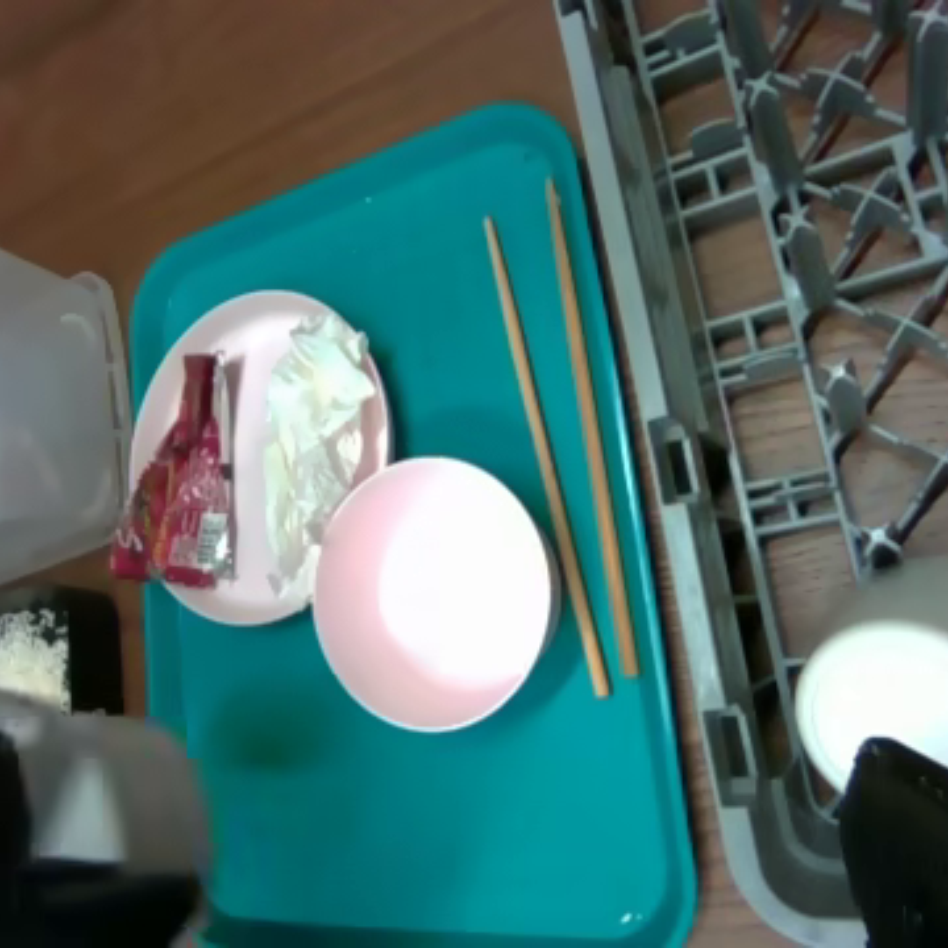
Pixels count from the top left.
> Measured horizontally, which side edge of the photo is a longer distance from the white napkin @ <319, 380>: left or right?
Right.
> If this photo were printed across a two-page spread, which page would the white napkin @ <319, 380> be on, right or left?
Left.
